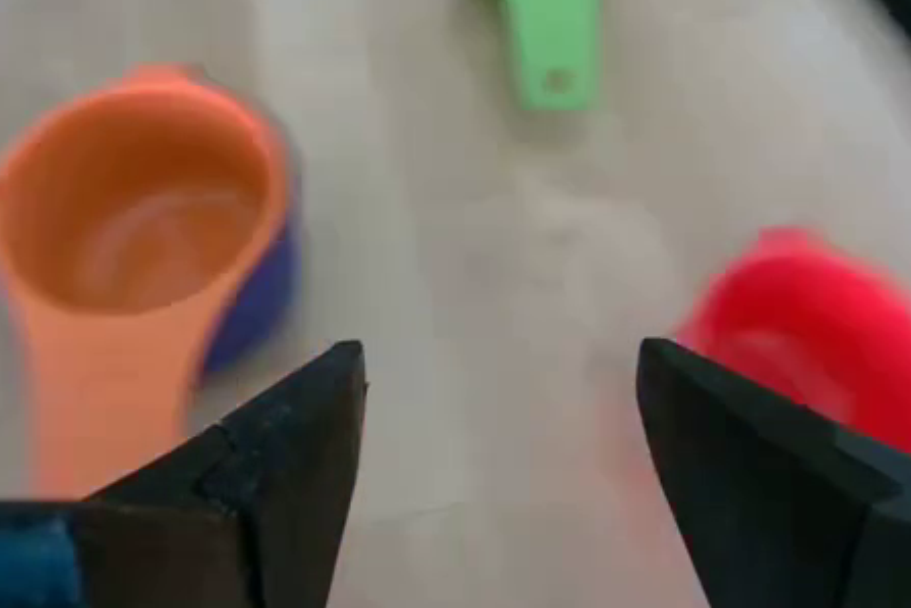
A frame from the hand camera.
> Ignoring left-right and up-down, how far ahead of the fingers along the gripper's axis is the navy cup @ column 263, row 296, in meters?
Approx. 0.085 meters.
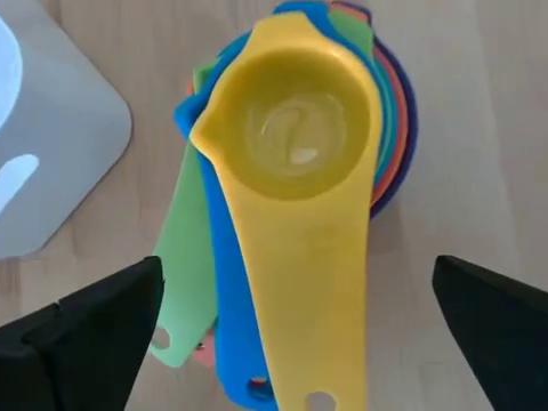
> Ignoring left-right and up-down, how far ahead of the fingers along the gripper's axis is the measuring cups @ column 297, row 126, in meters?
Approx. 0.036 meters.
